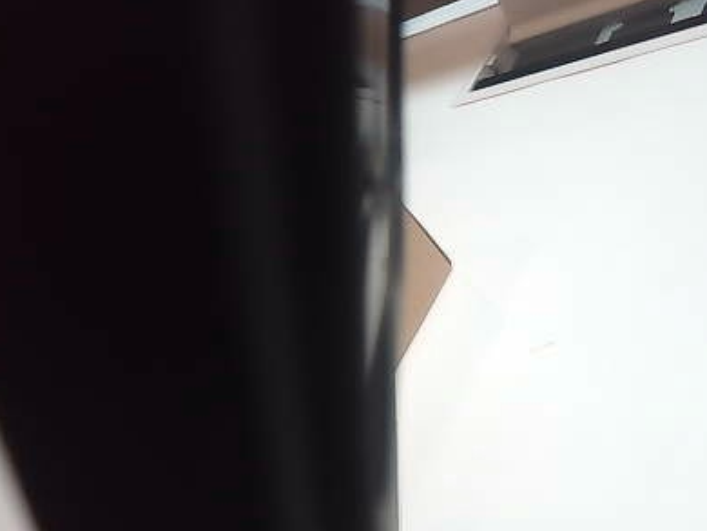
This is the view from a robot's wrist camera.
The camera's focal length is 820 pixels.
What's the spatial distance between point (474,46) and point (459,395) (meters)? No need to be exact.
I'd say 0.43 m.
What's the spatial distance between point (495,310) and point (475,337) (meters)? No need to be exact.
I'd say 0.02 m.
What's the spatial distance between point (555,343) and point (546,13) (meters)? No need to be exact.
I'd say 0.39 m.
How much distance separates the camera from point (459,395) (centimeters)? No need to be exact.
Approximately 44 cm.
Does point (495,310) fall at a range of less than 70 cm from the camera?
Yes
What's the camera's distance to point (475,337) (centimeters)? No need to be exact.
47 cm or so.
